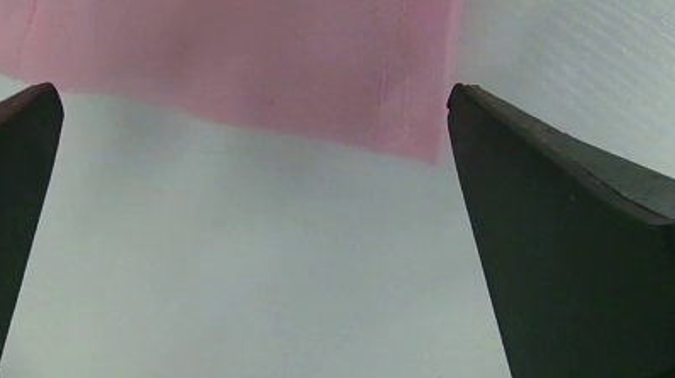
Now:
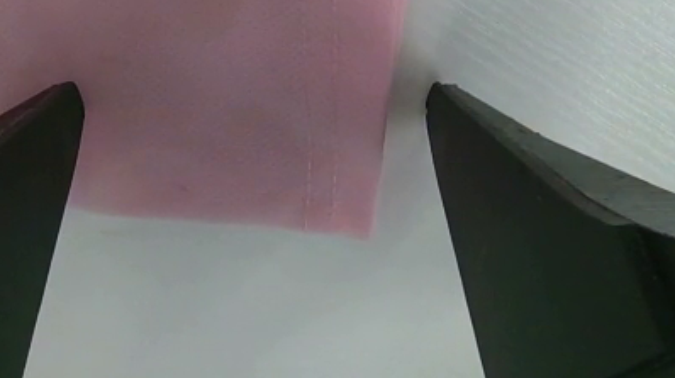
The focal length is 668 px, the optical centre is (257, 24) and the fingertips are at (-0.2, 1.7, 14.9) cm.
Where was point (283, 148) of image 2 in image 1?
[359, 70]
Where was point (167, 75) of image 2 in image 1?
out of view
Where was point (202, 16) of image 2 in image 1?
out of view
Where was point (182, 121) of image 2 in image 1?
[272, 36]
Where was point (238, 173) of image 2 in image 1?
[319, 89]
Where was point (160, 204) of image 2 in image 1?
[250, 112]
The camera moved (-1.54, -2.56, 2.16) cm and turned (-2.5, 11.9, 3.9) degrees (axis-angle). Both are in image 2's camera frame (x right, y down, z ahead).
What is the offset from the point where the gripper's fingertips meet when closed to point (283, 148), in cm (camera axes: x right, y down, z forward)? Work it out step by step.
Same point in image 1: (359, 70)
Lens distortion: small
With the camera's turn undone = (359, 70) rotated by (2.5, -11.9, -3.9) degrees = (221, 38)
Disparity in y = 38 - 148 = -110 px
Pixels from centre = 38 - 24 = 14 px
Depth = (focal length * move down - pixels from centre * move ahead) / disparity = (668 * (-2.56) - 14 * 2.16) / (-110) = (-1710.08 - 30.24) / (-110) = -1740.32 / (-110) = 15.8 cm
Right of the camera = (x - centre x) * depth / focal length = (283 - 257) * 15.8 / 668 = 0.6 cm
Down from the camera = (y - centre y) * depth / focal length = (148 - 24) * 15.8 / 668 = 2.9 cm
Offset = (right, down, depth) - fingertips = (0.6, 2.9, 15.8) - (-0.2, 1.7, 14.9) = (0.8, 1.2, 0.9) cm
Between the fingers? maybe
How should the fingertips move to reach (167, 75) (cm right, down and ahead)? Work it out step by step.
Same point in image 1: out of view, so can't triangulate
Estimated depth: about 14.8 cm
Right of the camera = (x - centre x) * depth / focal length = (167 - 257) * 14.8 / 668 = -2.0 cm
Down from the camera = (y - centre y) * depth / focal length = (75 - 24) * 14.8 / 668 = 1.1 cm
Offset = (right, down, depth) - fingertips = (-2.0, 1.1, 14.8) - (-0.2, 1.7, 14.9) = (-1.8, -0.6, -0.1) cm
Between the fingers? yes
